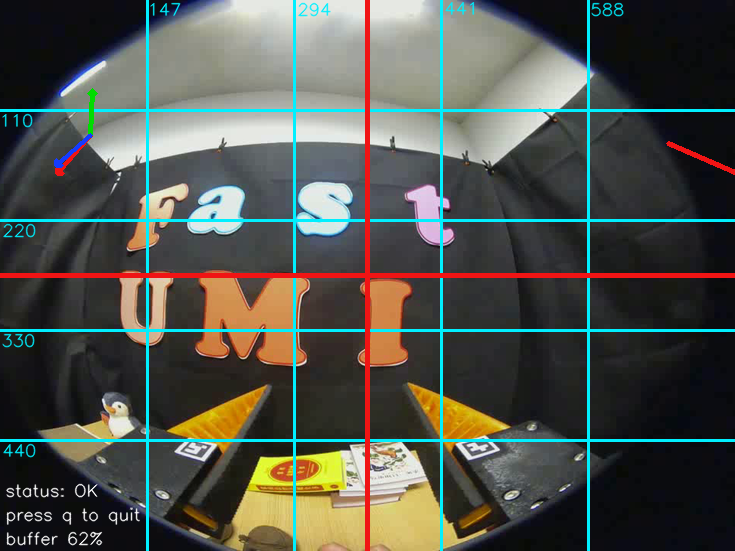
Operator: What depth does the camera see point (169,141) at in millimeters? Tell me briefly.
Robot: I'd say 1169mm.
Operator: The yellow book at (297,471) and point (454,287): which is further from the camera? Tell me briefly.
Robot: Point (454,287) is the more distant one.
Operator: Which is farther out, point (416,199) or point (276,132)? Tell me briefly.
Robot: Probably point (276,132).
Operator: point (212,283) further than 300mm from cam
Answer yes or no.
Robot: Yes
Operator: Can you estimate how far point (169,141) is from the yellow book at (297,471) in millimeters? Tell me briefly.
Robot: 2295mm or so.
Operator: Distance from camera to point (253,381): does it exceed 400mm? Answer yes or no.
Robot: Yes
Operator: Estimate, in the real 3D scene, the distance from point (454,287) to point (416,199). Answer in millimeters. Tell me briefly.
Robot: My estimate is 438mm.
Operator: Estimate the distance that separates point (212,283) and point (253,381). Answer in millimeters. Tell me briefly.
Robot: Close to 406mm.
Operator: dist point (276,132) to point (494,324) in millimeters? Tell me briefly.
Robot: It comes to 1827mm.
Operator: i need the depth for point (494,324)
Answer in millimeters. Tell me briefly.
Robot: I'd say 878mm.
